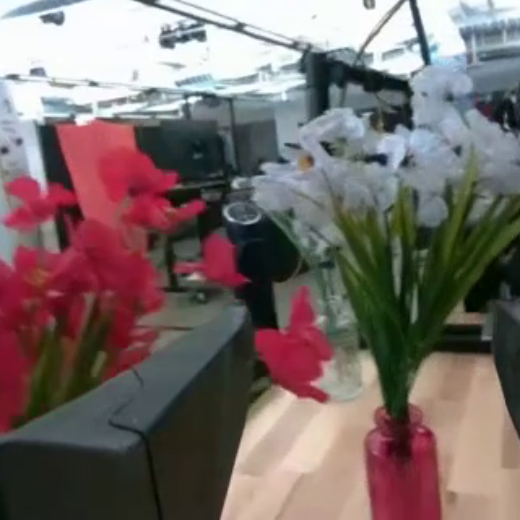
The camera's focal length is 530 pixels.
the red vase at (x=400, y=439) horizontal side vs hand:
right
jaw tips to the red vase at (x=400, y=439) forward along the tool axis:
0.20m
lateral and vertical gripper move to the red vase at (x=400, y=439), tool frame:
0.04m to the right and 0.20m down
